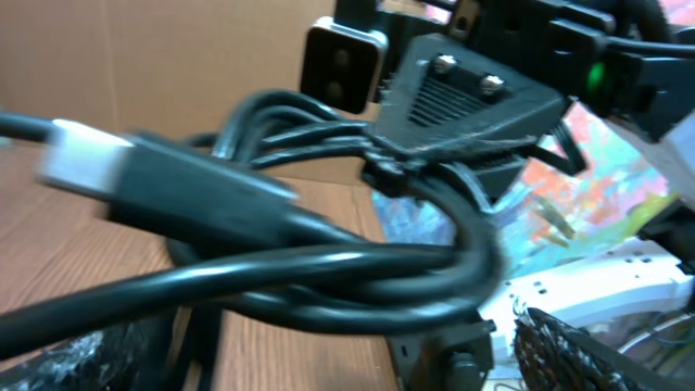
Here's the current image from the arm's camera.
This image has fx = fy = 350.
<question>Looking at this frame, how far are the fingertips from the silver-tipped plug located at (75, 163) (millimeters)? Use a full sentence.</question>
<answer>The distance separating the silver-tipped plug located at (75, 163) from the fingertips is 70 mm.</answer>
